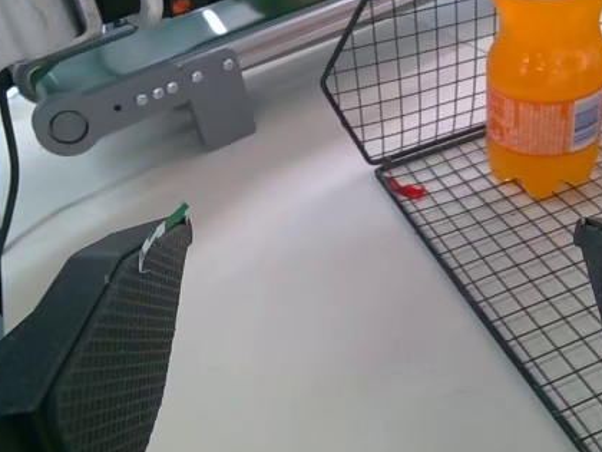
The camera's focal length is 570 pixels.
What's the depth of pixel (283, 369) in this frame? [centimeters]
~26.7 centimeters
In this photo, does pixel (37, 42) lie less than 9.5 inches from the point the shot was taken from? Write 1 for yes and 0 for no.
0
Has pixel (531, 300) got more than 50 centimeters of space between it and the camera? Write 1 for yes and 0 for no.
0
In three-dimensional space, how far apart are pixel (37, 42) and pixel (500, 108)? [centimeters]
~26.3 centimeters
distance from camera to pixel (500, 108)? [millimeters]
~293 millimeters
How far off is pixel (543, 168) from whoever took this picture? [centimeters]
~30.1 centimeters
